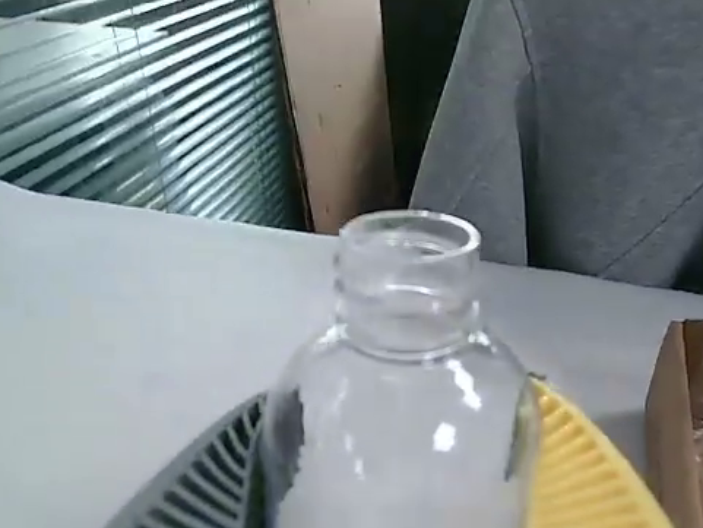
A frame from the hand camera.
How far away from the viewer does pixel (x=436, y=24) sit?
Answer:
Maybe 118.9 cm.
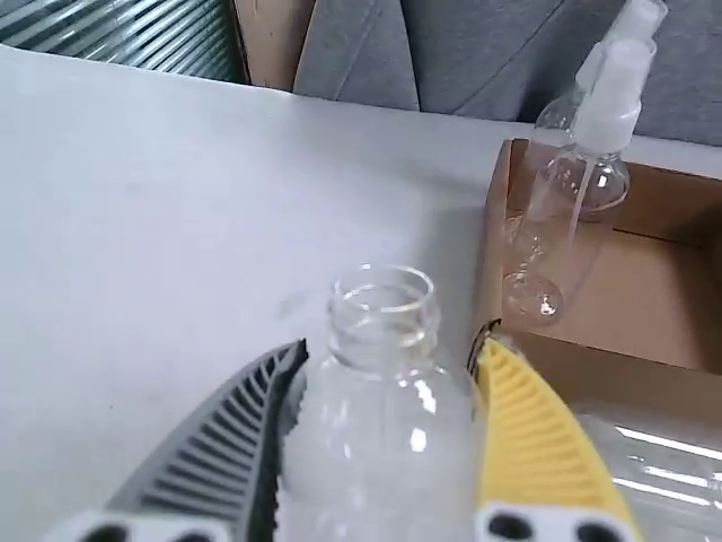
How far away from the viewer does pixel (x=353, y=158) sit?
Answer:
Maybe 40.0 cm.
